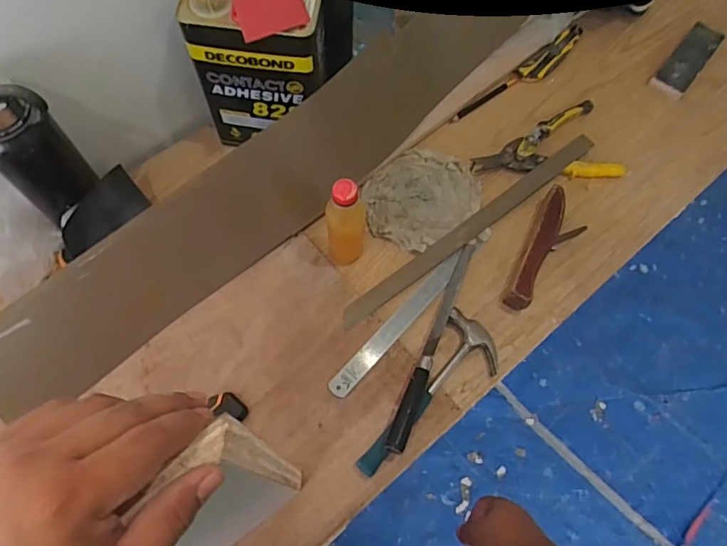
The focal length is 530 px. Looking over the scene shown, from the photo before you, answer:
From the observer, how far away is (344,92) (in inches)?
27.86

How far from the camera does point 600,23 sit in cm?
95.1

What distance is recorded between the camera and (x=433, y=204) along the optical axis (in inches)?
31.28

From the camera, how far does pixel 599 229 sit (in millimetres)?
801

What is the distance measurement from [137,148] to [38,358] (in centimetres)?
33.3

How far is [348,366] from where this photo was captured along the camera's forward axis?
69.9cm

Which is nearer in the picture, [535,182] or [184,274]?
[184,274]

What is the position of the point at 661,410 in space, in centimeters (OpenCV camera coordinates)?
(72.9, 33.6, 129.2)

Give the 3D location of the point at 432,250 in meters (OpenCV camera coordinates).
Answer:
(0.101, -0.033, 0.772)

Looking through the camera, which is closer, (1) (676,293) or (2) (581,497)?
(2) (581,497)

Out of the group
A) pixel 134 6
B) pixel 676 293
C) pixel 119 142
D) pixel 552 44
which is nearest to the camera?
pixel 134 6

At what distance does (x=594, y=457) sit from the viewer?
49.22 inches

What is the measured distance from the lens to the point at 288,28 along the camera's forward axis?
617 mm

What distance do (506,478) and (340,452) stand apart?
0.718 meters

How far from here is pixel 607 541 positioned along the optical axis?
117.2cm

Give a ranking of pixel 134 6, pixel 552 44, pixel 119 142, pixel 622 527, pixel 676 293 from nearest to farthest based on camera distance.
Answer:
pixel 134 6 → pixel 119 142 → pixel 552 44 → pixel 622 527 → pixel 676 293

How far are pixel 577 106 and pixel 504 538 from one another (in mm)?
682

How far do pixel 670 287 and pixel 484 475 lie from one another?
0.726m

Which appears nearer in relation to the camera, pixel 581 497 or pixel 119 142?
pixel 119 142

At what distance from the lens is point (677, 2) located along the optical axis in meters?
0.996

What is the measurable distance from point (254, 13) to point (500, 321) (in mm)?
508

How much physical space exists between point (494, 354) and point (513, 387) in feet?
2.173

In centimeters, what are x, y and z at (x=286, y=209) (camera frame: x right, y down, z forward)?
(-10.8, -8.9, 74.3)
